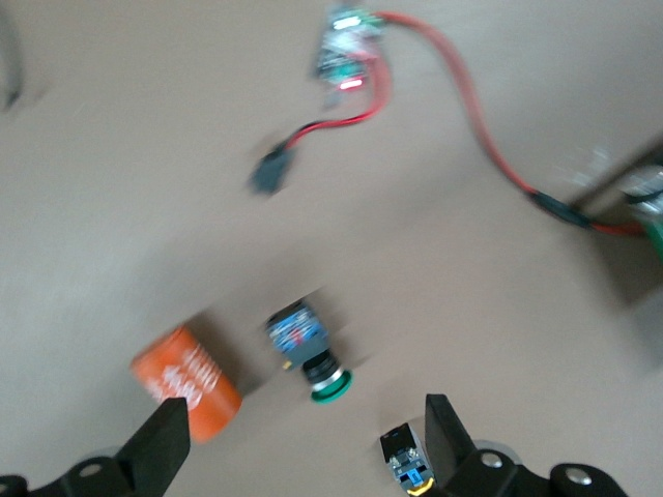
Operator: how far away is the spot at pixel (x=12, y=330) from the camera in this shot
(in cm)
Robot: about 31.3 cm
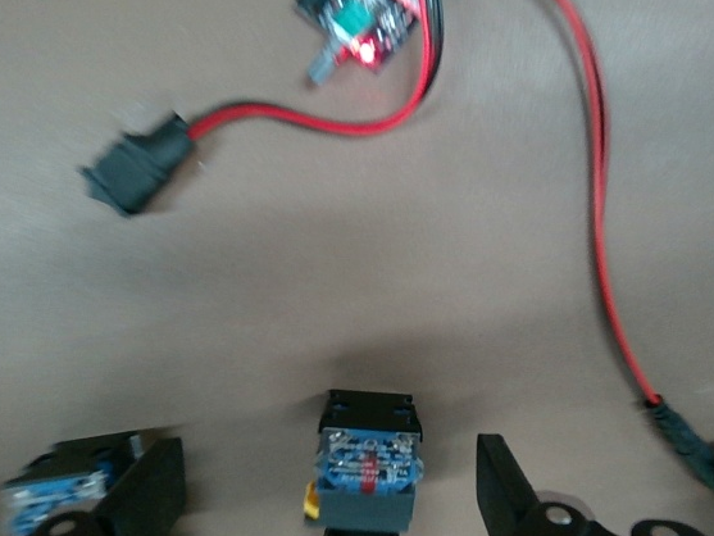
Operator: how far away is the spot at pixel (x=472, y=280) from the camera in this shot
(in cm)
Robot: about 18.2 cm
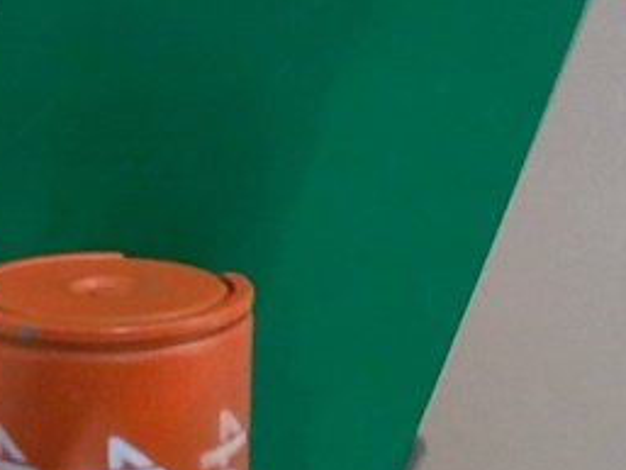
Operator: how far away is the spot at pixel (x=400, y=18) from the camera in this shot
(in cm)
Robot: about 24.1 cm
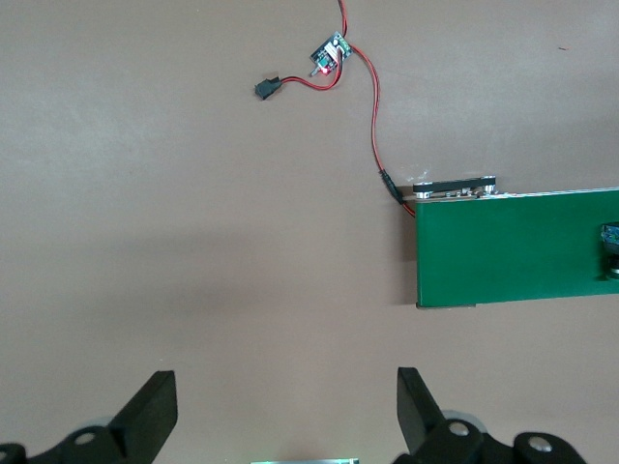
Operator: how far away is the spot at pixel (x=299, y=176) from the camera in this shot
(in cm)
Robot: about 56.6 cm
